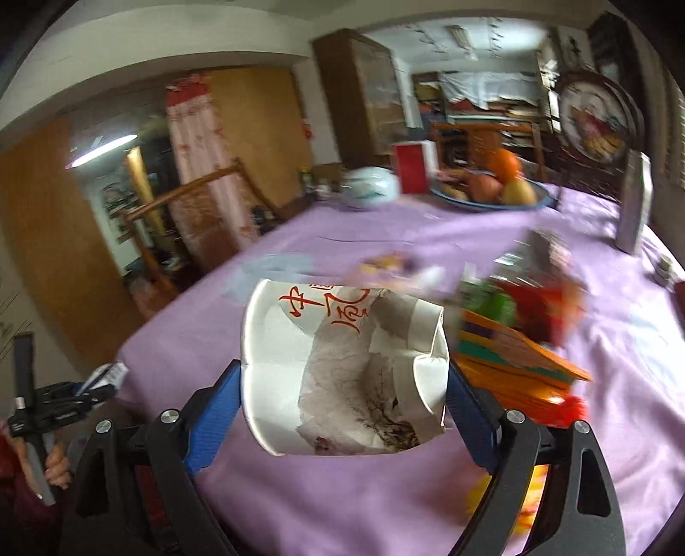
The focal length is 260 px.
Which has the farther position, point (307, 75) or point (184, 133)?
point (307, 75)

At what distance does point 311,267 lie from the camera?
0.431m

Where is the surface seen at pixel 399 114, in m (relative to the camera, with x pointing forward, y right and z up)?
(3.057, 0.753, 2.479)

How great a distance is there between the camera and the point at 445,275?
34.0 cm

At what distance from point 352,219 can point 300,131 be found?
2.449 meters

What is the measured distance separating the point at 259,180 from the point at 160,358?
7.109ft

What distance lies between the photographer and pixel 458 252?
383 millimetres

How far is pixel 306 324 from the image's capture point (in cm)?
11.2

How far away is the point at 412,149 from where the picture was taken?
24.24 inches

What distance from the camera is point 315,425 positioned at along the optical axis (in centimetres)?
9.6

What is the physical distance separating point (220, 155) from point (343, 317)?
6.884 ft

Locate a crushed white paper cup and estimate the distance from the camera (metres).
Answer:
[343,368], 0.106 metres

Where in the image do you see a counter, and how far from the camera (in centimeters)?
(343, 505), 13.3 centimeters

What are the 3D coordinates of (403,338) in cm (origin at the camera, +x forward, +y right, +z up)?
(10.2, 2.3, -1.9)

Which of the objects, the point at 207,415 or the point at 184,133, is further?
the point at 184,133

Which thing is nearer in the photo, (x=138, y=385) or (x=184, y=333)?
(x=138, y=385)

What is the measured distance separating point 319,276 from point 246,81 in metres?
2.402

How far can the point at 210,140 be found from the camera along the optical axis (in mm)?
1570

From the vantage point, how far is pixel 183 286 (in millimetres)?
2425
